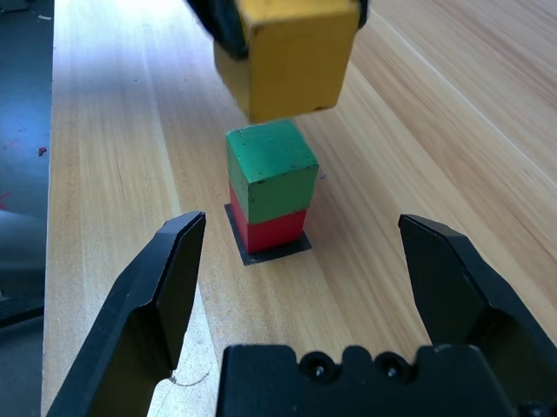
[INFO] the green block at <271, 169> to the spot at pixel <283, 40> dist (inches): 3.1
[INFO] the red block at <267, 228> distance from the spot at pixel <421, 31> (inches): 14.7
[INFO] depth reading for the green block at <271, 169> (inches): 6.9
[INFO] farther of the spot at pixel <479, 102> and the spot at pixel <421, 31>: spot at pixel <421, 31>
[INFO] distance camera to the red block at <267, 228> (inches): 8.5
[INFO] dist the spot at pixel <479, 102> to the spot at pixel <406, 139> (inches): 4.3
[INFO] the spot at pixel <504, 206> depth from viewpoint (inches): 10.8
